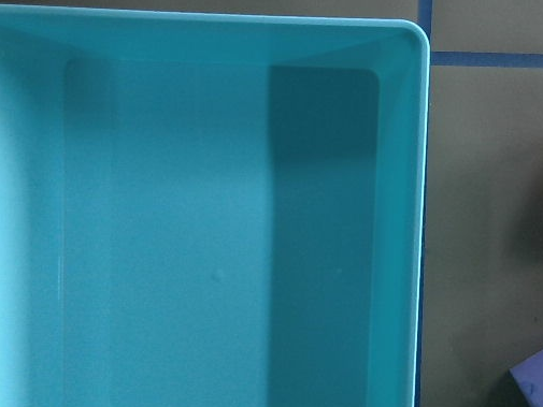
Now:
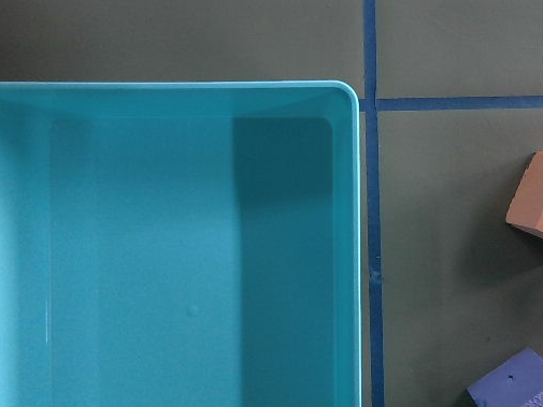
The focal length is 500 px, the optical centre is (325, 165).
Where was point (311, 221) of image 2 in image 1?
[350, 184]
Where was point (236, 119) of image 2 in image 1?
[272, 67]
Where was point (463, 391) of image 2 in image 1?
[506, 372]
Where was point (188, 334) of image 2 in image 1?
[212, 300]
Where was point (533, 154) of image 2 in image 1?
out of view
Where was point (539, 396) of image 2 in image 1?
out of view
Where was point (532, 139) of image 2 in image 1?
out of view
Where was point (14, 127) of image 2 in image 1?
[25, 63]
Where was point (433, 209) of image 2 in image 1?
[485, 177]
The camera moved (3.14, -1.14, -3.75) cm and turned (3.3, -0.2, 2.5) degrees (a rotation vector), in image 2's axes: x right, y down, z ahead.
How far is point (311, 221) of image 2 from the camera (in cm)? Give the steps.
Match in image 1: (350, 184)
Lens distortion: small
Corrected for the turn = (350, 184) rotated by (-3.3, 0.2, -2.5) degrees = (353, 212)
Parallax in x = 353 - 311 = 42 px
Pixels from centre = 353 - 325 = 28 px
Depth = (focal length * move right - pixels from centre * move ahead) / parallax = (500 * 3.14 - 28 * (-3.75)) / 42 = (1570 - (-105)) / 42 = 1675 / 42 = 39.9 cm
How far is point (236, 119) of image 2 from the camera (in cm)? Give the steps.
Match in image 1: (272, 67)
Lens distortion: small
Corrected for the turn = (272, 67) rotated by (-3.3, 0.2, -2.5) degrees = (271, 99)
Parallax in x = 271 - 236 = 35 px
Pixels from centre = 271 - 325 = -54 px
Depth = (focal length * move right - pixels from centre * move ahead) / parallax = (500 * 3.14 - (-54) * (-3.75)) / 35 = (1570 - 202.5) / 35 = 1367.5 / 35 = 39.1 cm
